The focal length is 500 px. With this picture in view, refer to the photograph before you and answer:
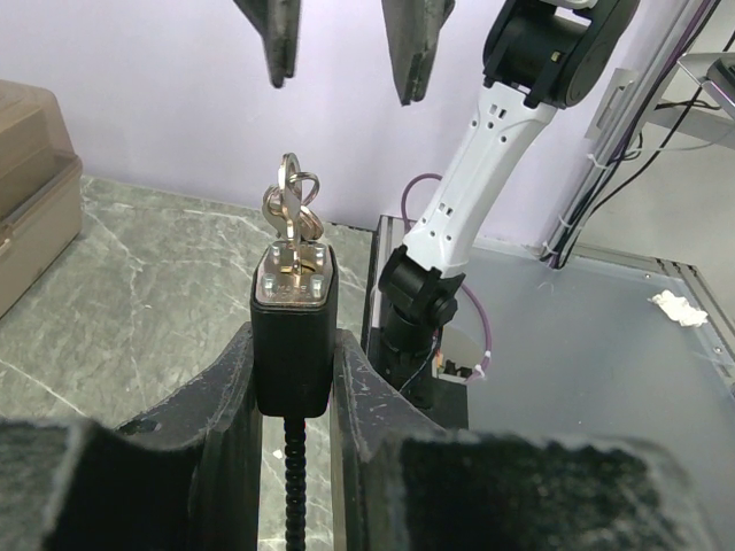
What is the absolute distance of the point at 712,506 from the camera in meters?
0.575

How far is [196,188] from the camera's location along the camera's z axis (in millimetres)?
858

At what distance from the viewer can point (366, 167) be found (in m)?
0.815

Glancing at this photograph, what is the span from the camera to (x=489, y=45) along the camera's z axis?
45.3cm

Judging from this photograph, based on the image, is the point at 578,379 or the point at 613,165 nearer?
the point at 578,379

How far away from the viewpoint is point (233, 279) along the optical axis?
68.9cm

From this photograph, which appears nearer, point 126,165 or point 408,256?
point 408,256

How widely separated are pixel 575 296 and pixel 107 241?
0.724 metres

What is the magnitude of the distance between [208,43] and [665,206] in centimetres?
83.8

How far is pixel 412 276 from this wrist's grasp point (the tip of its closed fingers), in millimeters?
400

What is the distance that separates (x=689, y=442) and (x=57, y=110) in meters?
0.879

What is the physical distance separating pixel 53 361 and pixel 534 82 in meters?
0.572

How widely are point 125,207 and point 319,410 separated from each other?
78.8 cm

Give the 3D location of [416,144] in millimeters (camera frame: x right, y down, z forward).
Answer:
(75, -205, 785)

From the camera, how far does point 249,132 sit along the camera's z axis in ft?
2.577

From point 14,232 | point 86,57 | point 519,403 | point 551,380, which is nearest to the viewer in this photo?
point 14,232

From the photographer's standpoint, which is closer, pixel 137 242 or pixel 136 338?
pixel 136 338

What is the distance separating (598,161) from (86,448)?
2.715ft

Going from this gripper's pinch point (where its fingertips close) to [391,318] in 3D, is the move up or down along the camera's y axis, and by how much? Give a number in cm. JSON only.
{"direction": "down", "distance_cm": 3.3}

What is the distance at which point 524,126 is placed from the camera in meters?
0.457

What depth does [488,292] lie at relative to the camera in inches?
30.61

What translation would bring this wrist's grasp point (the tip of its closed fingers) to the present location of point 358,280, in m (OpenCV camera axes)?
(0.005, -0.011, 0.592)

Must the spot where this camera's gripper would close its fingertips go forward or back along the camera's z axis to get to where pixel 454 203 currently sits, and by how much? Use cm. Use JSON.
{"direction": "forward", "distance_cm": 35.9}

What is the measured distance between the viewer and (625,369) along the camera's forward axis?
0.712 m

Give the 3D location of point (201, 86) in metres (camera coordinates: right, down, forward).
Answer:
(-0.255, -0.291, 0.742)

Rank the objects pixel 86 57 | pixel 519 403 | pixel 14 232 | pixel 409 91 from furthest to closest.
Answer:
pixel 86 57
pixel 519 403
pixel 14 232
pixel 409 91

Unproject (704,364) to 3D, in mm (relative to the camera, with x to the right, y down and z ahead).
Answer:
(485, 129, 754)
